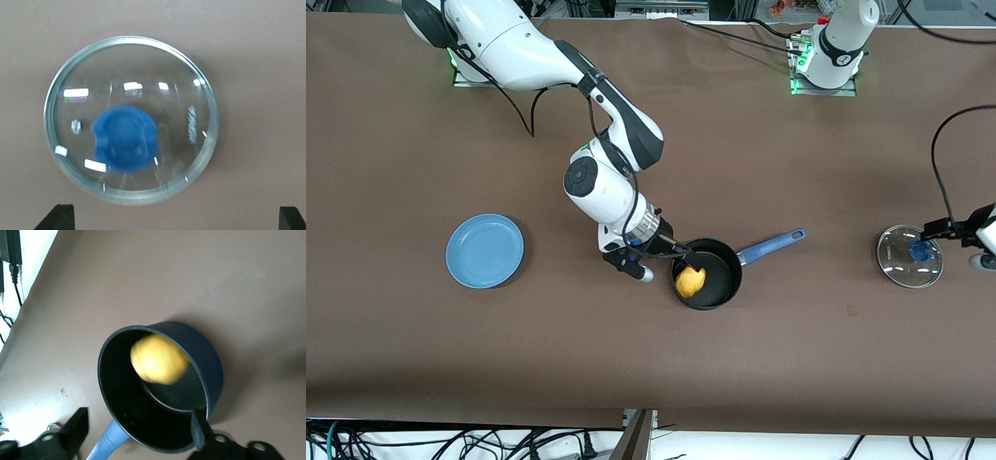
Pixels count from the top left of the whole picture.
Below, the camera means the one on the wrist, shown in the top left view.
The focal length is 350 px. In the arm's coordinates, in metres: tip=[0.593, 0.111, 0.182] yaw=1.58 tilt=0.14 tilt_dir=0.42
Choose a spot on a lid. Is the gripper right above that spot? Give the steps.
Lid: at (170, 79)
Spot straight below the gripper: (179, 105)
Error right in the picture ≈ -0.009 m
Error up in the picture ≈ 0.026 m
Picture right, in the arm's axes = (cos(yaw), sin(yaw)) = (cos(1.58), sin(1.58)) = (-0.009, 1.000)
Picture up, in the arm's axes = (-sin(yaw), cos(yaw)) = (-1.000, -0.009)
Move = error right × picture right + error up × picture up = -0.009 × (-0.009, 1.000) + 0.026 × (-1.000, -0.009) = (-0.026, -0.009) m
Target = tip + move = (0.593, 0.111) + (-0.026, -0.009) = (0.567, 0.102) m
Distance to move = √((-0.026)² + (-0.009)²) = 0.028 m
Lined up (within 0.02 m)? 0.028 ≥ 0.02, so no
